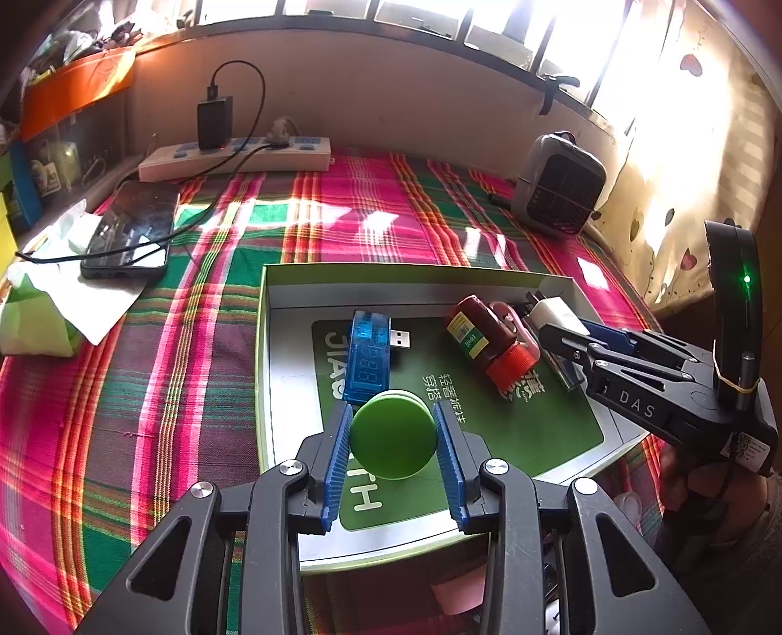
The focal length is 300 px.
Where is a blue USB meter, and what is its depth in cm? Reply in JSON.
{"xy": [370, 357], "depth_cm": 15.4}
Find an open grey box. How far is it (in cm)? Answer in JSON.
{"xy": [415, 270], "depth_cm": 18.3}
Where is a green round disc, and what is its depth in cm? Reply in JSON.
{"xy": [394, 442], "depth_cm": 10.4}
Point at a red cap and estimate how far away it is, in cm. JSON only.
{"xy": [511, 367], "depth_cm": 15.9}
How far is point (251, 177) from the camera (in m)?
0.288
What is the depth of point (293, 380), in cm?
15.2
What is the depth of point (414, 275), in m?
0.186
